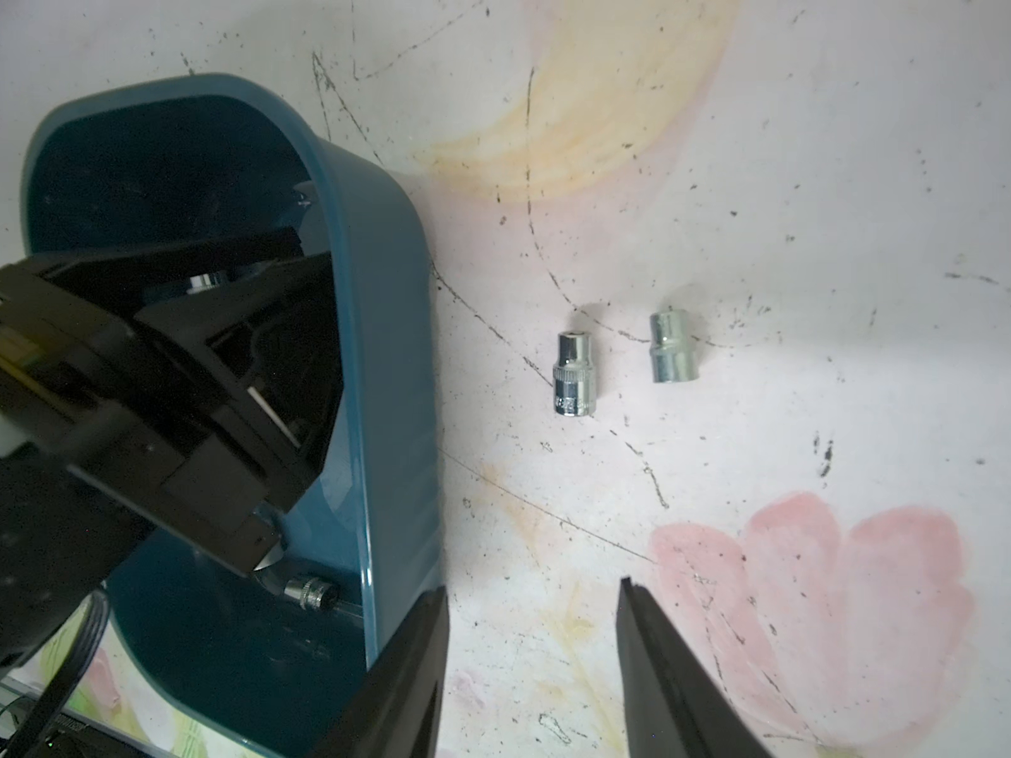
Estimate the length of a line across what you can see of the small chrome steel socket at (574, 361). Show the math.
Real size ≈ 2.9 cm
Opposite edges: (574, 331), (574, 415)
Size in pixels = 415 - 331 = 84 px
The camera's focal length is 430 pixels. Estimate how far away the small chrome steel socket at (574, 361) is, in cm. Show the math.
Depth = focal length × real size / size in pixels = 430 × 2.9 / 84 = 14.8 cm
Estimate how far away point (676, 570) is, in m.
0.175
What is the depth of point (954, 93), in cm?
12.0
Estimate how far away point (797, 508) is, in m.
0.155
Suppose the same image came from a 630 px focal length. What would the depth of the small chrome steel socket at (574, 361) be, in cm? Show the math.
Depth = focal length × real size / size in pixels = 630 × 2.9 / 84 = 21.8 cm
